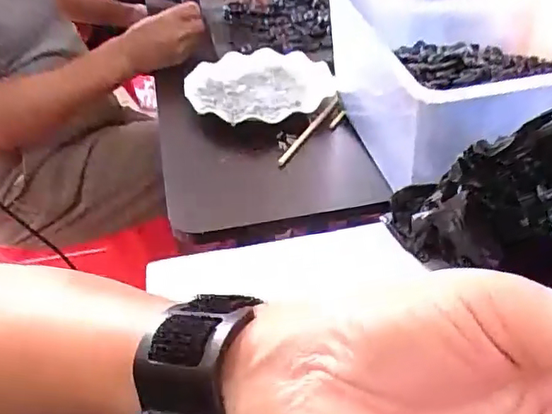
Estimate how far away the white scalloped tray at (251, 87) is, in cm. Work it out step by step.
Endpoints: (184, 92), (336, 84)
Physical span ~ 18.9 cm
Span in the image = sqrt((336 - 184)**2 + (92 - 84)**2) = 152 px
Focal length ~ 530 px
Depth = focal length * physical span / span in the image = 530 * 18.9 / 152 = 65.9 cm
